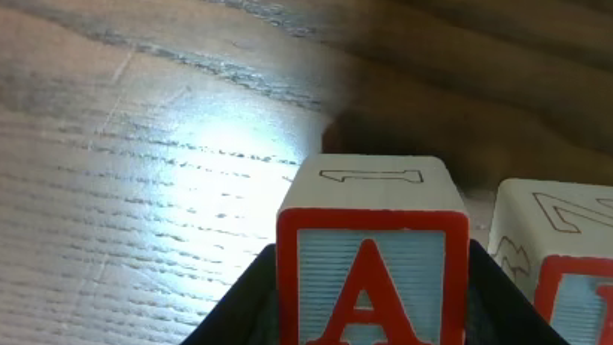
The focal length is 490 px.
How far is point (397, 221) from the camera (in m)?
0.074
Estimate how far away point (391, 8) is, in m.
0.103
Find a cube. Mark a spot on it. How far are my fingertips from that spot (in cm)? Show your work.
Where the fingertips would meet: at (362, 280), depth ≈ 9.5 cm
Cube: at (373, 217), depth ≈ 7.4 cm
Ahead = object depth - fingertip depth = 7.4 - 9.5 = -2.1 cm
Right of the fingertips ≈ 0.2 cm
Down from the fingertips ≈ -1.7 cm
Distance = √(ahead² + right² + down²) = √((-2.1)² + 0.2² + (-1.7)²) = 2.7 cm
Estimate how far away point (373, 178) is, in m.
0.089
